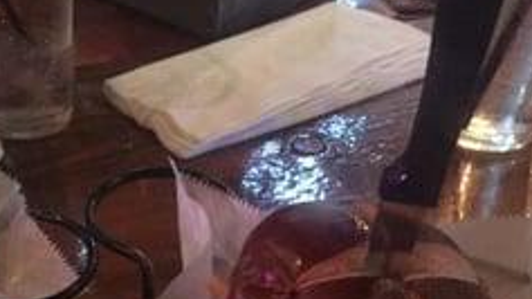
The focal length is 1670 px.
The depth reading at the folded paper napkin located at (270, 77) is 911 mm.
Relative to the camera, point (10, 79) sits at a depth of 891 mm.
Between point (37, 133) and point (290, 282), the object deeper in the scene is point (37, 133).
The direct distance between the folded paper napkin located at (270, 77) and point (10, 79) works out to 143 mm.
